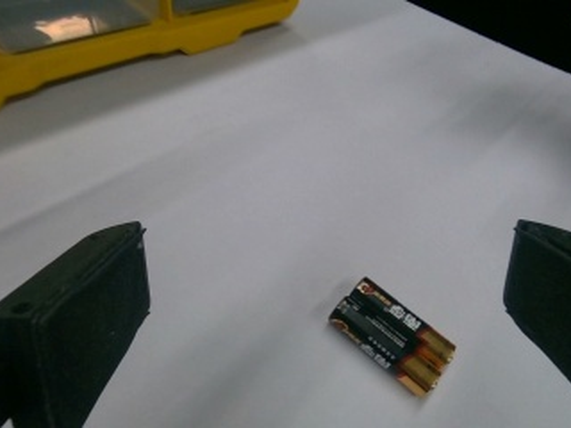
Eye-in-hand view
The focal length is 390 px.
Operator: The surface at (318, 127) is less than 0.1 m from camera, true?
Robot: No
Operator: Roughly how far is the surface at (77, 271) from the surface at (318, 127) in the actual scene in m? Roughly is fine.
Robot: 0.22 m
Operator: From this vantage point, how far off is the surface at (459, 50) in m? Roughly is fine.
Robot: 0.40 m
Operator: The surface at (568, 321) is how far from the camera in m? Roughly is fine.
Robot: 0.08 m
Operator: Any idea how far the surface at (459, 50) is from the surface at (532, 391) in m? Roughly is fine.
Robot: 0.34 m
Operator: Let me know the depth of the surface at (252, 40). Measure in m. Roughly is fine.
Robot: 0.34 m
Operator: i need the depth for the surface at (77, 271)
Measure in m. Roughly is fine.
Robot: 0.07 m
